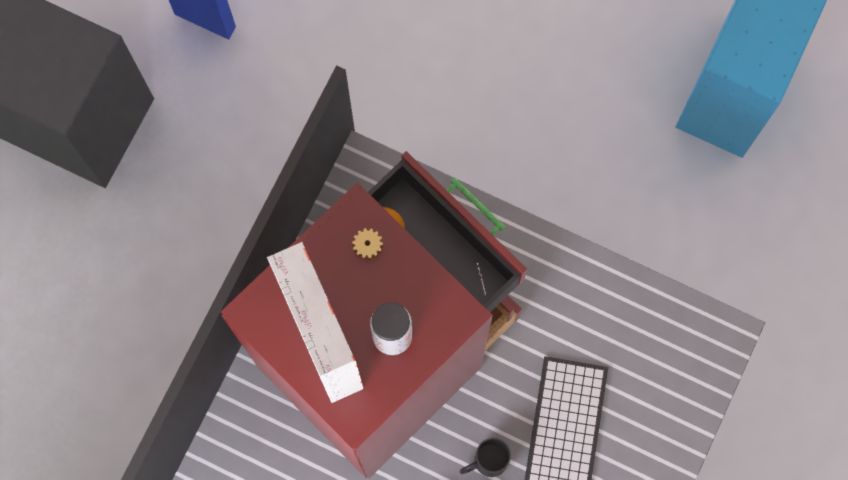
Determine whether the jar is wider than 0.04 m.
yes
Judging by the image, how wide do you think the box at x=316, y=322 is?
0.05 m
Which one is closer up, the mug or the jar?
the jar
